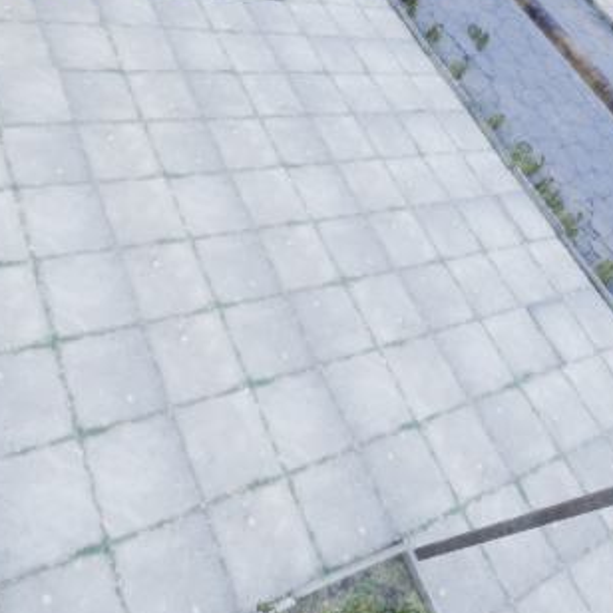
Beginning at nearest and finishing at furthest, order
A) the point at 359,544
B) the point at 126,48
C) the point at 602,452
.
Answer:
the point at 359,544, the point at 126,48, the point at 602,452

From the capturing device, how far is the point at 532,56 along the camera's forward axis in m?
15.3

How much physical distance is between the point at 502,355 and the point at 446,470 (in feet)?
7.25

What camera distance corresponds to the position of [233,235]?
838 cm

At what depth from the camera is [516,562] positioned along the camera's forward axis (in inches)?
322

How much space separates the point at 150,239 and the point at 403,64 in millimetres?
7367

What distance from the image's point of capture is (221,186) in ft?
28.5

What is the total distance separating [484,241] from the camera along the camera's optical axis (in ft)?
35.6

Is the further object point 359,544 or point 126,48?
point 126,48

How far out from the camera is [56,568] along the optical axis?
5.75 metres

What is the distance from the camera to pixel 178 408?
22.8 feet

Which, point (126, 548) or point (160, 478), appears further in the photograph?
point (160, 478)

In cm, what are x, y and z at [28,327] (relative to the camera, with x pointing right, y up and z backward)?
(-293, -20, -650)

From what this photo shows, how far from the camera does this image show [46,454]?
6.08 meters

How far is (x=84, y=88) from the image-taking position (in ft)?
27.3

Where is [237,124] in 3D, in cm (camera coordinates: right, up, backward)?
(-107, 282, -943)

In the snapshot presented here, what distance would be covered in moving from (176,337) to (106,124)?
3.21 metres

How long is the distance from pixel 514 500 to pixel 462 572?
4.19 ft

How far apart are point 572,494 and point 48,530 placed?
21.2 feet

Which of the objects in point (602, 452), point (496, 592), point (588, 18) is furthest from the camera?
point (588, 18)

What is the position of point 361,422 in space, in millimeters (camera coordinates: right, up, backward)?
(585, -1297, -8009)

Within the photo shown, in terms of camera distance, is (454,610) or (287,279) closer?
(454,610)

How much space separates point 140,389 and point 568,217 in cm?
856
